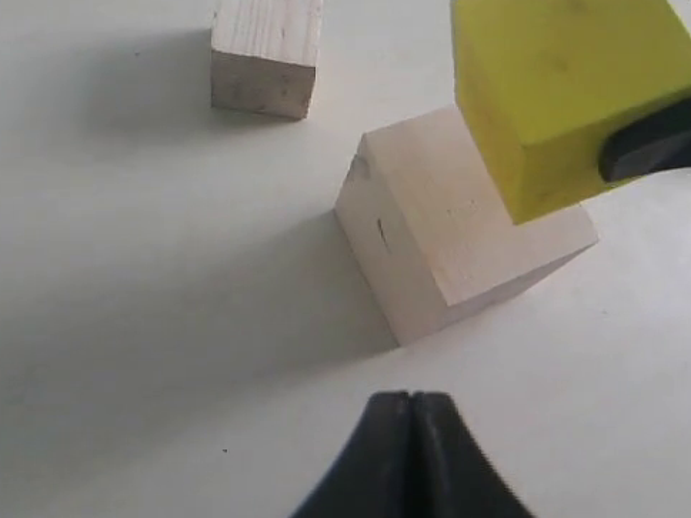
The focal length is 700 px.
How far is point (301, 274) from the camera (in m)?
0.345
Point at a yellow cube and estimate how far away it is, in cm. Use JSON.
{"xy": [573, 46], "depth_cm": 19.8}
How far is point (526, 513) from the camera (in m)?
0.082
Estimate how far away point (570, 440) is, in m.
0.352
